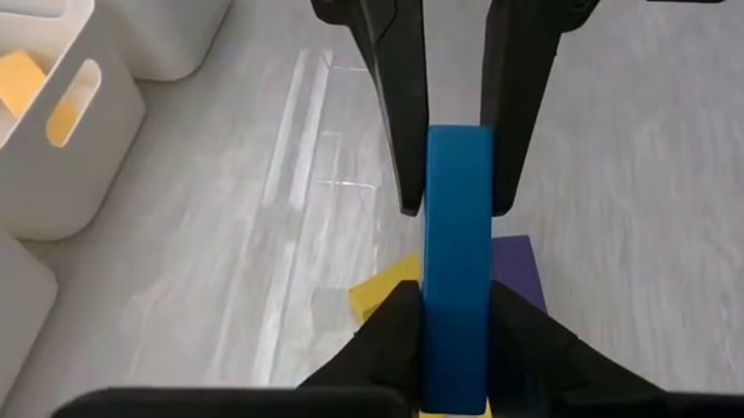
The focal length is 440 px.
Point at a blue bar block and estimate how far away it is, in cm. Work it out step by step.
Pixel: (457, 256)
Edges: (454, 412), (460, 126)
Size in the image = √((460 − 454)² + (412 − 126)²) = 286 px
Actual size ≈ 6.0 cm
Distance from the camera = focal length × actual size ÷ size in the image = 440 × 6.0 ÷ 286 = 9.2 cm
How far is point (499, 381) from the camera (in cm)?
8.1
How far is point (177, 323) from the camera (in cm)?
24.9
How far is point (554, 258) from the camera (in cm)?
27.4
